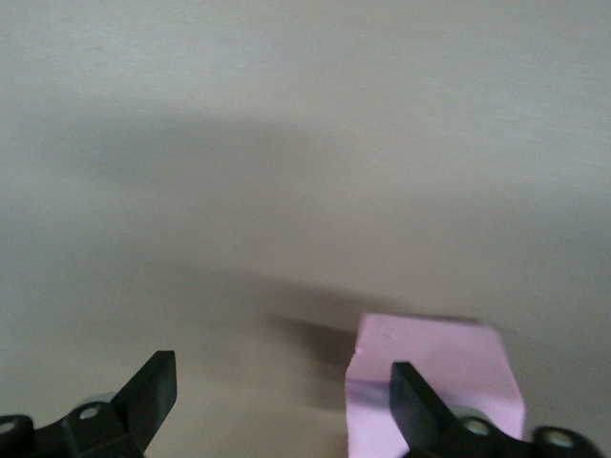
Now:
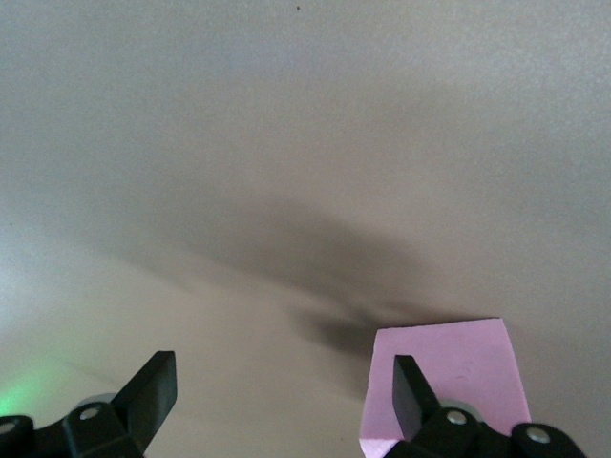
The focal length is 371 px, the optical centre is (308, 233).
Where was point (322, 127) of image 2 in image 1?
[135, 134]
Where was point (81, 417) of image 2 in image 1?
on the gripper
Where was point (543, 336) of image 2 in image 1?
[349, 288]
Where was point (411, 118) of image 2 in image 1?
[195, 117]
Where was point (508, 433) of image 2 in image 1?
on the gripper
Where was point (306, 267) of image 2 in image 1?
[149, 261]
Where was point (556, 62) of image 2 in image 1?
[275, 62]
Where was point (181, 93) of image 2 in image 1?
[27, 123]
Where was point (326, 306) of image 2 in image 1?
[173, 297]
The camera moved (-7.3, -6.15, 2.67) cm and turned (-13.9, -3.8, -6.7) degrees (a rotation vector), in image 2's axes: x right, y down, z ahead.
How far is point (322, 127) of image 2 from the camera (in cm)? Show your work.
Match in image 1: (135, 134)
Lens distortion: small
Corrected for the turn = (135, 134) rotated by (13.9, 3.8, 6.7) degrees = (166, 13)
Shift in x = 166 - 322 = -156 px
Pixels from centre = 166 - 308 = -142 px
Depth = (focal length · move right - pixels from centre · move ahead) / shift = (371 · (-7.3) - (-142) · 2.67) / (-156) = (-2708.3 - (-379.14)) / (-156) = -2329.16 / (-156) = 14.9 cm
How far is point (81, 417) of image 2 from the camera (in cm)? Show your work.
Match in image 1: it moves with the camera, so can't triangulate
Depth by eye ≈ 10.2 cm
